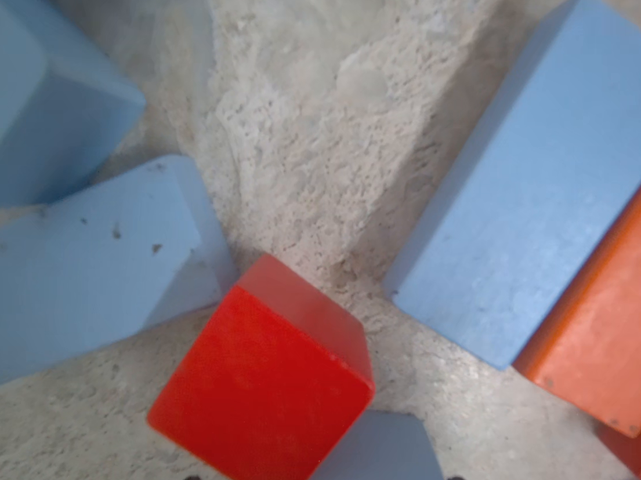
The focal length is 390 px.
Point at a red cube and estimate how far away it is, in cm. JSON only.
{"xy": [267, 381], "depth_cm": 6.4}
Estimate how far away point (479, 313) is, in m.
0.076
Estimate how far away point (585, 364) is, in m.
0.077
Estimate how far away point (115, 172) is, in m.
0.084
